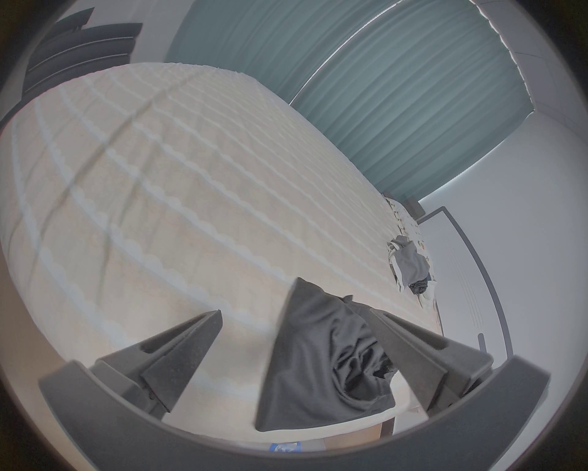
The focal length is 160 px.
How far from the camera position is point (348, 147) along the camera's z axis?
1.390 m

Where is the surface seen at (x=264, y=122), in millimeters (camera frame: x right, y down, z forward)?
(-99, -402, 487)

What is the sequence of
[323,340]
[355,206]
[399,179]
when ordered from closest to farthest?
[323,340], [355,206], [399,179]

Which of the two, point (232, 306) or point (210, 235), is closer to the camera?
point (232, 306)

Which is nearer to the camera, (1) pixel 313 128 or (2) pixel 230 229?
(2) pixel 230 229

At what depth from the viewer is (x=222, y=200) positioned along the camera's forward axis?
22.8 cm

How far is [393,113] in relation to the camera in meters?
1.054

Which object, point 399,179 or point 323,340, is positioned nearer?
point 323,340

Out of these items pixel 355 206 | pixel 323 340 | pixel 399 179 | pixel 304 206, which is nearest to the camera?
pixel 323 340

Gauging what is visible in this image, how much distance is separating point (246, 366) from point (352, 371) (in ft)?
0.465

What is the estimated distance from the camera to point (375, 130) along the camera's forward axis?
121.0cm

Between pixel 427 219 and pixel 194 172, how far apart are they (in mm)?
1845

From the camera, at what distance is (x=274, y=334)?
0.586 feet

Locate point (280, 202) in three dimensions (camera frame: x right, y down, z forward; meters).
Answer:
(-0.025, -0.067, 0.314)

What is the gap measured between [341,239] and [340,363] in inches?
11.31

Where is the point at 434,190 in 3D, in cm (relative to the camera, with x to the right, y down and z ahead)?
(163.3, -52.0, 141.1)

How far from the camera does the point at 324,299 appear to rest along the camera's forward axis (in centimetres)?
21.2

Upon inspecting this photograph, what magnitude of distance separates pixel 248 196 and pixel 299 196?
142 millimetres

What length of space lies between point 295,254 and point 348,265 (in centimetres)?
16.2

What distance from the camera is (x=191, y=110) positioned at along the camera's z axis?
27.4 centimetres

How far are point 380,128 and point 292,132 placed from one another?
1142 mm

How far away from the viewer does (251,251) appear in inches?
8.62

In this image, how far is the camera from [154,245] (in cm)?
13.9
